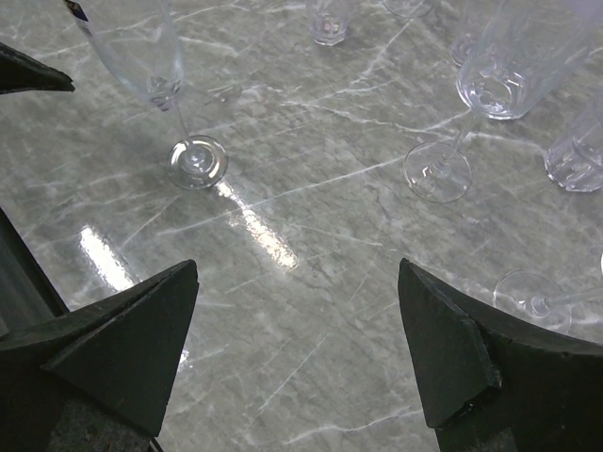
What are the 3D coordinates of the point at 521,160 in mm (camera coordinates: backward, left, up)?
(-409, -237, 71)

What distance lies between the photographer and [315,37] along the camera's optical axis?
1.525ft

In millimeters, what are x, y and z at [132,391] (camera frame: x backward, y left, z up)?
(-97, 46, -44)

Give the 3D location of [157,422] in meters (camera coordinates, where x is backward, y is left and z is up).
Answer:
(-0.113, 0.046, -0.061)

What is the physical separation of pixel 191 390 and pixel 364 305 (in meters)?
0.17

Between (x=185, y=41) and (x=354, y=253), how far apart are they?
0.34 m

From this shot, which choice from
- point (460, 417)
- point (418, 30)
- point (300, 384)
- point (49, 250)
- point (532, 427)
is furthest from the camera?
point (418, 30)

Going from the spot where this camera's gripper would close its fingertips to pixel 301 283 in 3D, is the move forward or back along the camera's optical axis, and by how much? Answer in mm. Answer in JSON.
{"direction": "forward", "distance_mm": 207}

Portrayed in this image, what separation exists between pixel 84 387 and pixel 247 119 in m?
0.38

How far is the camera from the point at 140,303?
101 mm

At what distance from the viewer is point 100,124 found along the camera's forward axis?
417 millimetres

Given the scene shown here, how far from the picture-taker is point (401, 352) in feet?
1.10

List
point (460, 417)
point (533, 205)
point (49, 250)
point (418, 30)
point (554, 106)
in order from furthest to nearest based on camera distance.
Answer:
point (418, 30) > point (554, 106) > point (533, 205) > point (49, 250) > point (460, 417)

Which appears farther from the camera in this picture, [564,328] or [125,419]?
[564,328]

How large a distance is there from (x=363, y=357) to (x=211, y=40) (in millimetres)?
414

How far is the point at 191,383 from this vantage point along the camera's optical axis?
323 mm

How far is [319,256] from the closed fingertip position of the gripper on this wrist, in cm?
21.8

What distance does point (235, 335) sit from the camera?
1.109 ft

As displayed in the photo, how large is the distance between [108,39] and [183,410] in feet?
0.94

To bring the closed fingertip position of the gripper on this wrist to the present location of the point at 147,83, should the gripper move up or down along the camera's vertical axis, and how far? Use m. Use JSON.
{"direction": "up", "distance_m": 0.117}

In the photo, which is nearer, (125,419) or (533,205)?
(125,419)

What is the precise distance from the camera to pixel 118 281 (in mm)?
354

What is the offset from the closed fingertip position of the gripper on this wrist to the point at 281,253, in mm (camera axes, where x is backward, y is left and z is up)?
(-217, 22, -11)

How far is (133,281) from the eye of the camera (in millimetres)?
354

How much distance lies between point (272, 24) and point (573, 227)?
425 millimetres

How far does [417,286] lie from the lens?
12.1cm

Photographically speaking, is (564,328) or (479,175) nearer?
(564,328)
